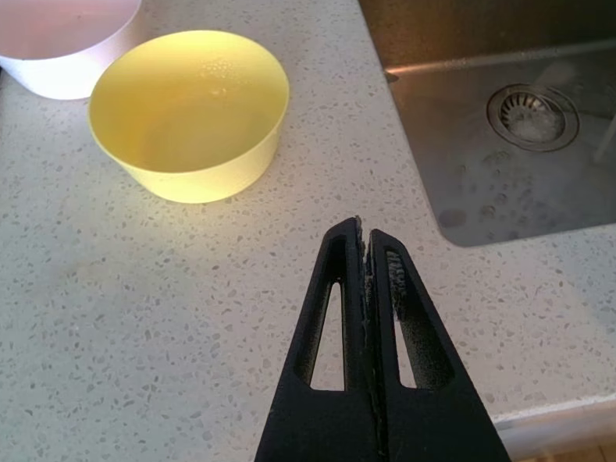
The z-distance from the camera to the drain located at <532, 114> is 663 millimetres.
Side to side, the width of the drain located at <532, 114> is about 111 millimetres.
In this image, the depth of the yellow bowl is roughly 354 millimetres.
